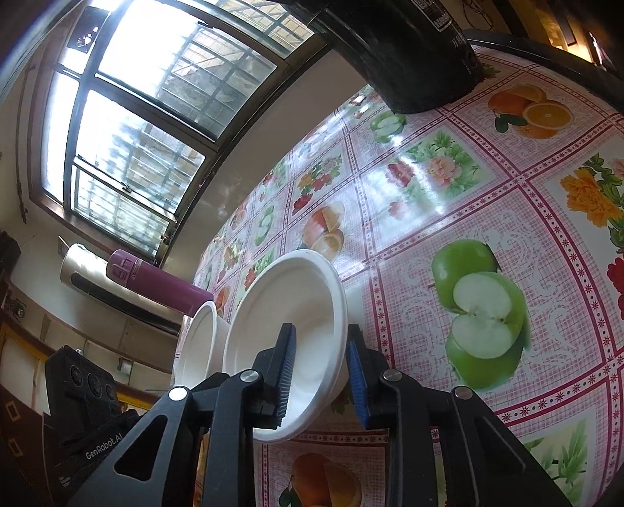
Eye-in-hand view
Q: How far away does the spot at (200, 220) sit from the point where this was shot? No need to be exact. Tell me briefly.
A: 137 cm or so.
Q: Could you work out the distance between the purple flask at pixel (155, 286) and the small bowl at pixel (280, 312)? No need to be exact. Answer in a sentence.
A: That's roughly 32 cm.
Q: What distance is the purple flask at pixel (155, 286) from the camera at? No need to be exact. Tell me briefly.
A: Around 37 cm.
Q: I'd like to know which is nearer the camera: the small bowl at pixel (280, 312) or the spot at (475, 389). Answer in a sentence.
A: It looks like the spot at (475, 389) is nearer.
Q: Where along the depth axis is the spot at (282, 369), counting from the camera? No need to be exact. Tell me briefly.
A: 9 cm.
